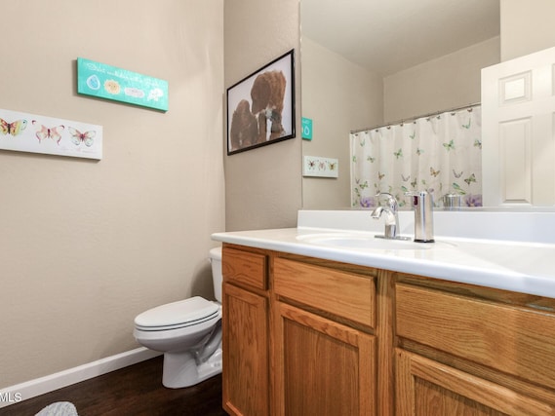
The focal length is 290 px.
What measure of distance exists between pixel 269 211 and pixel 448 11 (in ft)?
4.26

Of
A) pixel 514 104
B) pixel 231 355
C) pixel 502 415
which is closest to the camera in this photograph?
pixel 502 415

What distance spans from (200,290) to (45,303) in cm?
92

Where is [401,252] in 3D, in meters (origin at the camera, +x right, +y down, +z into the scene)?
(0.33, 0.12, 0.78)

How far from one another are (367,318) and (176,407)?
1.19 metres

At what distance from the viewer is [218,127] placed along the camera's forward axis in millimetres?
2209

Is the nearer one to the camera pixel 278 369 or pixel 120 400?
pixel 278 369

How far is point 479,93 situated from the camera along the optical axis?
1087 millimetres

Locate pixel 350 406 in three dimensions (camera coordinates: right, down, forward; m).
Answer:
(0.20, 0.55, 0.80)

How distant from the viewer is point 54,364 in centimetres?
151

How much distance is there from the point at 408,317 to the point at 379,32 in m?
1.35

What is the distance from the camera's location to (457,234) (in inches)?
42.5

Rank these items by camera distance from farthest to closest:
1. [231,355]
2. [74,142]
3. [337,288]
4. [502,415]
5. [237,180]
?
[237,180], [74,142], [231,355], [337,288], [502,415]

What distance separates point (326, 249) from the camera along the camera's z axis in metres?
0.85

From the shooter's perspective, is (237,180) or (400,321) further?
(237,180)

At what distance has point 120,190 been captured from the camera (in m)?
1.74

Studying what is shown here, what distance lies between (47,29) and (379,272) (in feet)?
6.66

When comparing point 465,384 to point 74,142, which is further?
point 74,142

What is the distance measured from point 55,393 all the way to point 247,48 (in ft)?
7.84

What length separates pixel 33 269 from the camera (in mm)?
1455

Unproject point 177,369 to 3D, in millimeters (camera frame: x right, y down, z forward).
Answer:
(-557, 895, 1557)

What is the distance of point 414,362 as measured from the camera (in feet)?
2.22

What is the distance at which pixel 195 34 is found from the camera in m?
2.08
